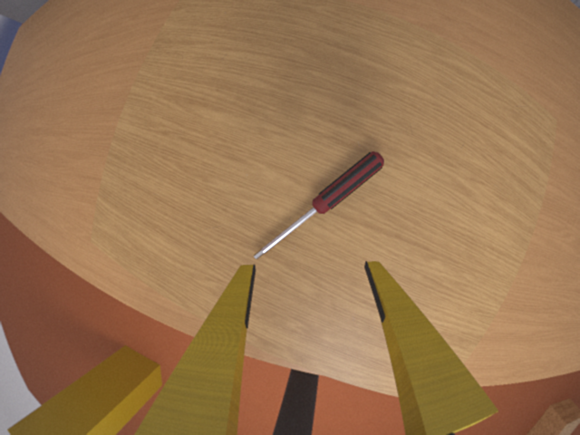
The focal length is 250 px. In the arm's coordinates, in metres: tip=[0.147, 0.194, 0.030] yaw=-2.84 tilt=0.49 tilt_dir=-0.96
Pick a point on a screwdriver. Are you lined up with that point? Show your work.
Screwdriver: pixel (334, 193)
Going straight down, the gripper lands at: (318, 238)
Offset right in the image ~ 0.014 m
Offset up in the image ~ 0.039 m
Image right, in the arm's axes = (cos(yaw), sin(yaw)) = (cos(-2.84), sin(-2.84)) = (-0.955, -0.297)
Image up, in the arm's axes = (-sin(yaw), cos(yaw)) = (0.297, -0.955)
Move = offset right * image right + offset up * image up = 0.014 * (-0.955, -0.297) + 0.039 * (0.297, -0.955) = (-0.002, -0.041) m
Target = tip + move = (0.147, 0.194) + (-0.002, -0.041) = (0.145, 0.153) m
Distance to move = sqrt((-0.002)**2 + (-0.041)**2) = 0.041 m
Lined up (within 0.02 m)? 0.041 >= 0.02, so no
